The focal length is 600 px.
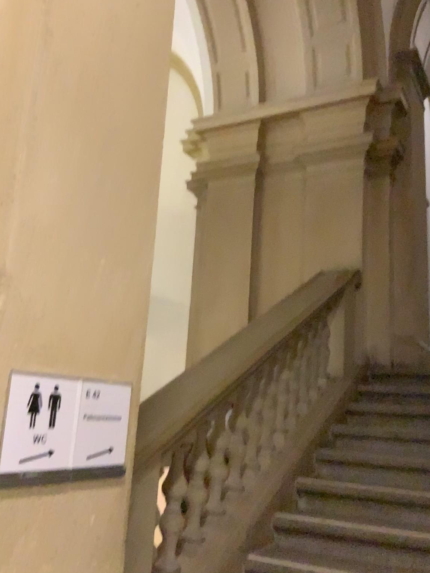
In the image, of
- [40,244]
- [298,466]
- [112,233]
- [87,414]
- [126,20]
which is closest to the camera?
[40,244]

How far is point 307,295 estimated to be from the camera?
14.0ft

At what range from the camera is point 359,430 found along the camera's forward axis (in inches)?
156

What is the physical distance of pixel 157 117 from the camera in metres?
1.84

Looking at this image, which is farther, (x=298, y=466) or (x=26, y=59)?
(x=298, y=466)

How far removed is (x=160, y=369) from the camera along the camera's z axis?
9.76ft

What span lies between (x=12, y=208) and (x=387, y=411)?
3449mm

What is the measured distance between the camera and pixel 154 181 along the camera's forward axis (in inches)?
70.8

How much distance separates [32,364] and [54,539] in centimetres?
41

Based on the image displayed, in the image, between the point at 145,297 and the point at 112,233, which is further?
the point at 145,297

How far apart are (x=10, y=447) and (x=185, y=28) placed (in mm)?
1518

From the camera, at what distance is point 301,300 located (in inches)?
165

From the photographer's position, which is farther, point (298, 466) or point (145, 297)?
point (298, 466)

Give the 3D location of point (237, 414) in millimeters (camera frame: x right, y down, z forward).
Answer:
(125, 699, 3286)

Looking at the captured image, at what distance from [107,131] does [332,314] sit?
336cm

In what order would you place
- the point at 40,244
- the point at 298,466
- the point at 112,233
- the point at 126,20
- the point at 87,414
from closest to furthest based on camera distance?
the point at 40,244
the point at 87,414
the point at 112,233
the point at 126,20
the point at 298,466

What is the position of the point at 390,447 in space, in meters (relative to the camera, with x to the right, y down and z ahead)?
(1.08, 0.99, 3.67)

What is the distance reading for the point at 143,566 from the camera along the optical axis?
211 cm

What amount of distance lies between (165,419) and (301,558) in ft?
3.37

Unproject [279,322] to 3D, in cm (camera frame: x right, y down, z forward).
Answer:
(41, 23, 382)

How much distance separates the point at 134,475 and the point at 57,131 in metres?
1.41

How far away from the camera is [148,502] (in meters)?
2.34

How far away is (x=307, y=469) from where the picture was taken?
11.8 ft
